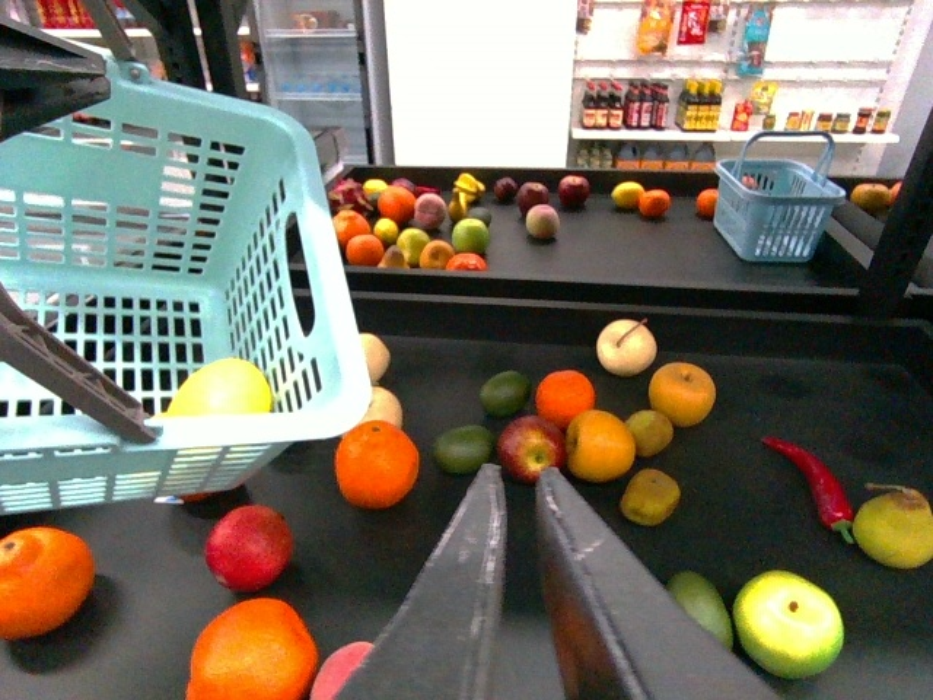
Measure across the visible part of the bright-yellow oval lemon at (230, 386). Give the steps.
Actual span: about 6.5 cm
Edges: (178, 389), (268, 384)
Span in the image = sqrt((268 - 178)^2 + (389 - 384)^2) = 90 px
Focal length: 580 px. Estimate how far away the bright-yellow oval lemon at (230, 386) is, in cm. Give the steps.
Distance from the camera = focal length * actual span / span in the image = 580 * 6.5 / 90 = 41.9 cm
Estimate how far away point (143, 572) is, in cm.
59.7
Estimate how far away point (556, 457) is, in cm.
67.8
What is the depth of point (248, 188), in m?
0.495
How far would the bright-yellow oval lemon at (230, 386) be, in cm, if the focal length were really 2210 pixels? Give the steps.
Distance from the camera = focal length * actual span / span in the image = 2210 * 6.5 / 90 = 159.6 cm
